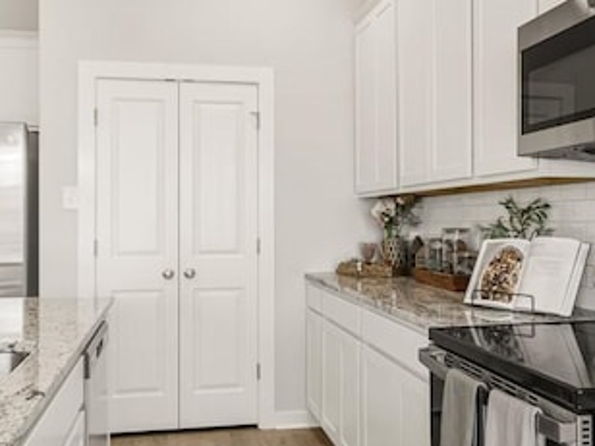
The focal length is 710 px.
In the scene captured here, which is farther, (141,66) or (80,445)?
(141,66)

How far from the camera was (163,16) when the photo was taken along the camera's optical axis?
406 cm

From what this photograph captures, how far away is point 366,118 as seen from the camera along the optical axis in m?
3.94

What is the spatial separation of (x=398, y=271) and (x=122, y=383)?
1649 mm

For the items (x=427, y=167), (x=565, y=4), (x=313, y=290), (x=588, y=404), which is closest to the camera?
(x=588, y=404)

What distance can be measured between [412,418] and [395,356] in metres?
0.25

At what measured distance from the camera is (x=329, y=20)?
425 centimetres

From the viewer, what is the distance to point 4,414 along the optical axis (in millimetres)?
1208

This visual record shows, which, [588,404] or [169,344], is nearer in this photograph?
[588,404]

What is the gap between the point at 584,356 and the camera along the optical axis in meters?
1.64

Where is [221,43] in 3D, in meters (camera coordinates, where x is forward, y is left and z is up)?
(4.13, 0.44, 1.05)

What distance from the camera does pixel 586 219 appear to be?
2.43 m

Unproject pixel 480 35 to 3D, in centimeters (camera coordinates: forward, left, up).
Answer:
(250, -66, 67)

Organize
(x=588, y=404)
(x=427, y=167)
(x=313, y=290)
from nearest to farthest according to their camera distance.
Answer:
(x=588, y=404) → (x=427, y=167) → (x=313, y=290)

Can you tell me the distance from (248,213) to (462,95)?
5.94ft

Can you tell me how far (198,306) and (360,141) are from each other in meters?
1.33

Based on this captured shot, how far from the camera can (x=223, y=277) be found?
4.13 m

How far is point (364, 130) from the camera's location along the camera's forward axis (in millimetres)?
3993

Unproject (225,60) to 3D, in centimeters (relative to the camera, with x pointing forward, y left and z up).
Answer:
(413, 42, 95)

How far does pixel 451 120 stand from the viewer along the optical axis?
277 cm

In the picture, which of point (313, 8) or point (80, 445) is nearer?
point (80, 445)

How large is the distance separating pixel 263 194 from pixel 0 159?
1.47m

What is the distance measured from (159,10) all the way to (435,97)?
1.91 metres
